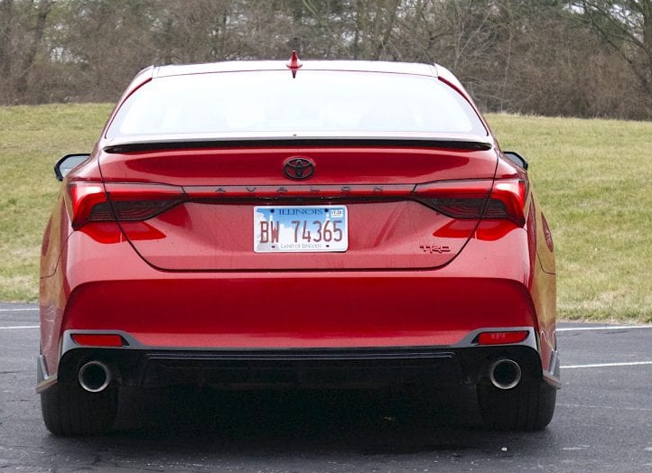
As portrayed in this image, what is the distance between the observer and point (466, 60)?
4501 centimetres

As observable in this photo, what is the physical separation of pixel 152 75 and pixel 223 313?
70.0 inches

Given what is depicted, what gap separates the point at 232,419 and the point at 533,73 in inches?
1576

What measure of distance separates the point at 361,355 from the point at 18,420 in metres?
1.96

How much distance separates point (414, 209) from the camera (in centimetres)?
472

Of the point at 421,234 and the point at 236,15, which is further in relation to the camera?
the point at 236,15

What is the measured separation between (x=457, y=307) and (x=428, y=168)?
512 millimetres

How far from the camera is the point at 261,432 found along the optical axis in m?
5.54

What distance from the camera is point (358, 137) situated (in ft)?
15.5

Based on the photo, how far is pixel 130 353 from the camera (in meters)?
4.72

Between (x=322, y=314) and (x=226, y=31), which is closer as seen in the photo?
(x=322, y=314)

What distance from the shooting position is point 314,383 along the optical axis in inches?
186

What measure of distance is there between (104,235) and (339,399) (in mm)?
2088

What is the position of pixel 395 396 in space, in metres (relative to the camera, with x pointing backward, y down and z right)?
(-6.53, 0.80, 0.34)

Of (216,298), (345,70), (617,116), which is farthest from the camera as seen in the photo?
(617,116)

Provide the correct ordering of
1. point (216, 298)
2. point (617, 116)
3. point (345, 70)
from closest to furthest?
1. point (216, 298)
2. point (345, 70)
3. point (617, 116)

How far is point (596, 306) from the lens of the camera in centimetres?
1195

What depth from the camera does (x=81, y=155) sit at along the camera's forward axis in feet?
19.6

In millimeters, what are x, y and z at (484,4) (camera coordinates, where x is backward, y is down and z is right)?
(-46440, -8259, 5628)

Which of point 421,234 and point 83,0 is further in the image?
point 83,0

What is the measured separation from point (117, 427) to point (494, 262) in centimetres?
194

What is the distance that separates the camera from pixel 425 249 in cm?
468

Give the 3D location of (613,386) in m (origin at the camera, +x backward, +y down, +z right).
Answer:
(-6.89, 0.79, 1.51)
